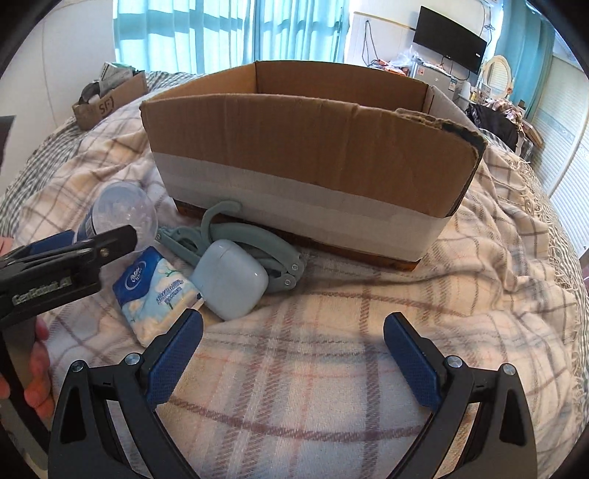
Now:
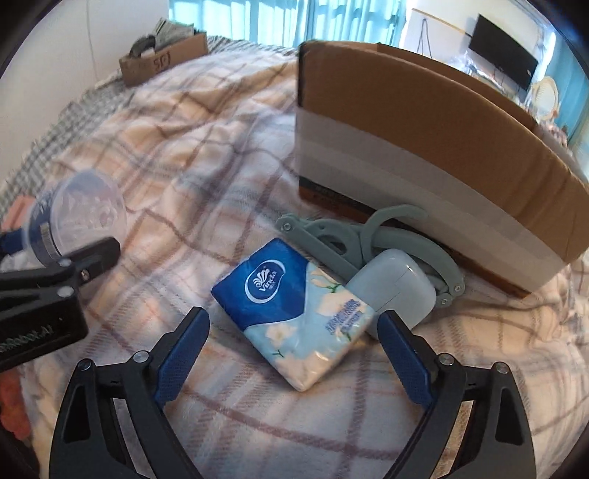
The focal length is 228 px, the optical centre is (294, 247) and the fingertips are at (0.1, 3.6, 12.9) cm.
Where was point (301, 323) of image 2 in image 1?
[145, 299]
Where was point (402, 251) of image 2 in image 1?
[229, 240]
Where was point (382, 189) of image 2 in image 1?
[207, 194]
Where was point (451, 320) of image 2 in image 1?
[297, 299]
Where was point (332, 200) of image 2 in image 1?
[195, 210]
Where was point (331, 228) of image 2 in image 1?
[184, 233]
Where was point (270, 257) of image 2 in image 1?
[142, 259]
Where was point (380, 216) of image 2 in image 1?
[208, 215]
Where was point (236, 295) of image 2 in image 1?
[120, 286]
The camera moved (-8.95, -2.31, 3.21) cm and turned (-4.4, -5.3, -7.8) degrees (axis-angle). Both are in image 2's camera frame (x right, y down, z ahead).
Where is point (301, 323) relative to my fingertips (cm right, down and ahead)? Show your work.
In image 1: (145, 299)
Lens distortion: too large to triangulate
Estimated depth ≈ 9.8 cm
Right of the camera = (x − centre x) × depth ÷ focal length = (301 − 294) × 9.8 ÷ 228 = 0.3 cm
Down from the camera = (y − centre y) × depth ÷ focal length = (323 − 247) × 9.8 ÷ 228 = 3.3 cm
From the fingertips = (right, down, depth) − fingertips = (0.3, 3.3, 9.8) − (0.1, 3.6, 12.9) = (0.2, -0.3, -3.1) cm
Would the fingertips close on that exact spot? maybe
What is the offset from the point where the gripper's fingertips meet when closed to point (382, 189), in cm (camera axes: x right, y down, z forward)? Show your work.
In image 1: (207, 194)
Lens distortion: too large to triangulate
Estimated depth ≈ 11.8 cm
Right of the camera ≈ 4.9 cm
Down from the camera ≈ -3.2 cm
From the fingertips = (right, down, depth) − fingertips = (4.9, -3.2, 11.8) − (0.1, 3.6, 12.9) = (4.8, -6.8, -1.1) cm
Would the fingertips close on that exact spot? no
